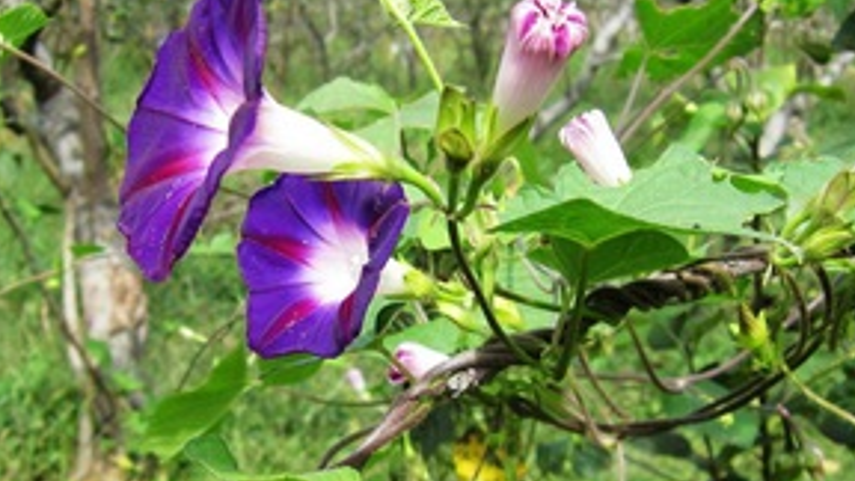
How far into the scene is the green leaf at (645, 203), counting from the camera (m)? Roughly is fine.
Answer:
0.32 meters
